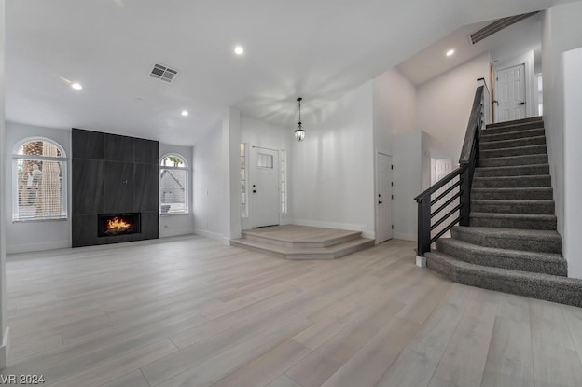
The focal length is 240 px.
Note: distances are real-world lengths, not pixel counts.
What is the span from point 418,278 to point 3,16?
188 inches

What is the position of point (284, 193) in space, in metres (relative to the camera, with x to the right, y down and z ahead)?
(-0.18, 0.00, 7.04)

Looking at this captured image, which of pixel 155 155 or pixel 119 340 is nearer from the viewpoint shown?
pixel 119 340

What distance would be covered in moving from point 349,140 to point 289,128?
212 centimetres

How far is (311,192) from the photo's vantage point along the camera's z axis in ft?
21.8

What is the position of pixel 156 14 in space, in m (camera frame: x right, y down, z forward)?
(-1.75, -2.33, 3.03)

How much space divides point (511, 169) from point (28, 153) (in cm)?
975

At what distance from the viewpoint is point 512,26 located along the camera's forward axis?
5.60 meters

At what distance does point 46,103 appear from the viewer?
178 inches

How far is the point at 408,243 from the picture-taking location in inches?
210

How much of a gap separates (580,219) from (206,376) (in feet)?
12.1

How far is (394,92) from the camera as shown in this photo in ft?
20.6

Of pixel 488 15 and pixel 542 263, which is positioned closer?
pixel 542 263

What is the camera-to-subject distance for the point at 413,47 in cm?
448

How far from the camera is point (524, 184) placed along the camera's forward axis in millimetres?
3771

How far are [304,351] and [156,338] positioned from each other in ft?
3.96

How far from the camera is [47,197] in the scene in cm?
540

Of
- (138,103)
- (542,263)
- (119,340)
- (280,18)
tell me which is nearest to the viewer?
(119,340)

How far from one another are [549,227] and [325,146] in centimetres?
441

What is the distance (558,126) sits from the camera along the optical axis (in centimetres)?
289

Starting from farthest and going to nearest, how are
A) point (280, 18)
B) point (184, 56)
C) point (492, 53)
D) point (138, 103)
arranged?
1. point (492, 53)
2. point (138, 103)
3. point (184, 56)
4. point (280, 18)

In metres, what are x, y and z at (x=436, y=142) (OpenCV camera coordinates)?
(4.08, -1.43, 6.58)

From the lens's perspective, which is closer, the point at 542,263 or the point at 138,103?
the point at 542,263
